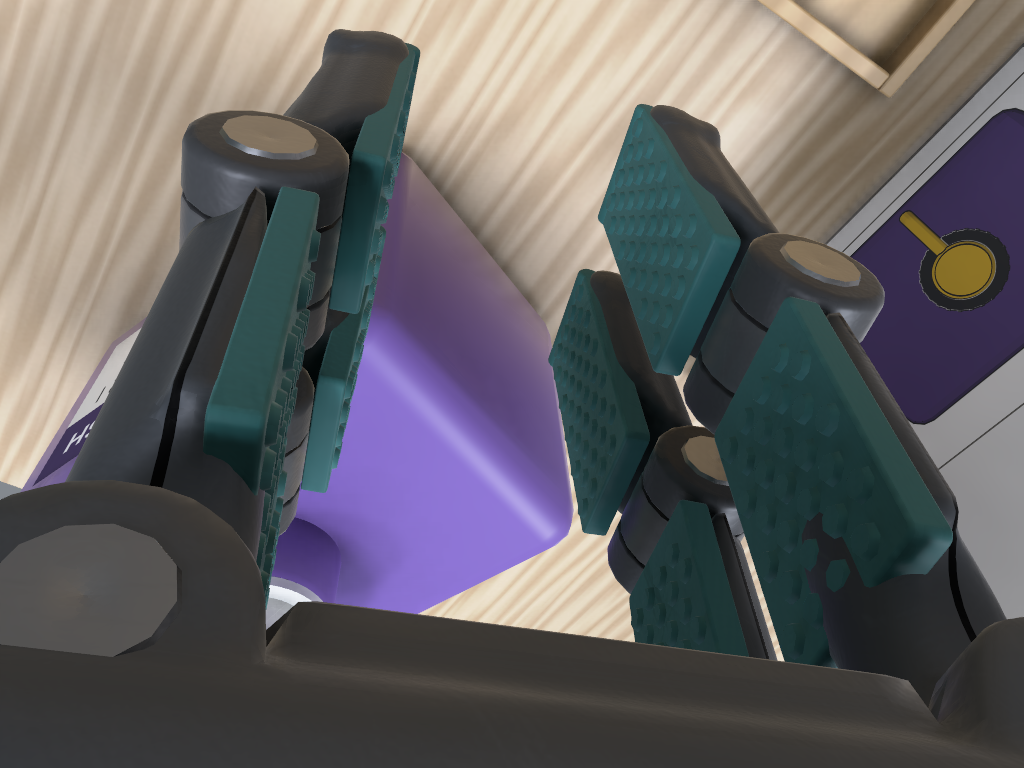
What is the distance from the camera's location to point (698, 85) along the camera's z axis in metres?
0.301

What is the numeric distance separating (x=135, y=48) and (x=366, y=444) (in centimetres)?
16.7

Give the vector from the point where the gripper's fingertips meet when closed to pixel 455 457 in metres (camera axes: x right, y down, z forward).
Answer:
(-0.013, 0.038, 0.109)

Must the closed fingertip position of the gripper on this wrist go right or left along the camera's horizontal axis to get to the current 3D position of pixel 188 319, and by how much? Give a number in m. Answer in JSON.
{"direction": "left", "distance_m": 0.021}

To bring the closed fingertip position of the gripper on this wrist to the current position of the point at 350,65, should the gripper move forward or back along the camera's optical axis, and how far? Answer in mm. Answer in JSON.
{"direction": "back", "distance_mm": 19}

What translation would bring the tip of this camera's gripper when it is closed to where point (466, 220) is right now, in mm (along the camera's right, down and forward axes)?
(-15, -47, 202)

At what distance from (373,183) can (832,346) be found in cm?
5.0

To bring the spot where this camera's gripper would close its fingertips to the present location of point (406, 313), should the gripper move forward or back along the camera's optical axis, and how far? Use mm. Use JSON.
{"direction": "forward", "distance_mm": 100}

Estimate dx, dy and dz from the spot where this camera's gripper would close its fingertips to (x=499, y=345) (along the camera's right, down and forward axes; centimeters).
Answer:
(-0.2, 0.4, 15.4)

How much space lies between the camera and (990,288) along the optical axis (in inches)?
11.56

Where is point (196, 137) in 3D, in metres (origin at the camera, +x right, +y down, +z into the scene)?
(-0.030, -0.023, 0.079)

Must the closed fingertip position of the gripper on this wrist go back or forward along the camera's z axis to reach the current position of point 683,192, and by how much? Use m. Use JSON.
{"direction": "back", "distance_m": 0.022}

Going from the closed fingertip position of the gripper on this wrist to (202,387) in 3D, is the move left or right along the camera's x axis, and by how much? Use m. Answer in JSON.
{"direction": "left", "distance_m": 0.017}

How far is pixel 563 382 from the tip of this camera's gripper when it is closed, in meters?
0.027

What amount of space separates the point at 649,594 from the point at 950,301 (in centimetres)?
24.8

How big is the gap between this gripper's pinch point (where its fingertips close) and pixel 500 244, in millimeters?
212

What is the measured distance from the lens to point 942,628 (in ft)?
0.197

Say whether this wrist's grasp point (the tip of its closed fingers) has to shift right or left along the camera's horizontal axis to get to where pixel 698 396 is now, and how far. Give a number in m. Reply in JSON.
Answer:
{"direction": "right", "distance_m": 0.025}

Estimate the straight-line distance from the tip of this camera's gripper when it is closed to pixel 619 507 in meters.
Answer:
0.041

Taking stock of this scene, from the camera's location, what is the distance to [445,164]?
31.5 cm
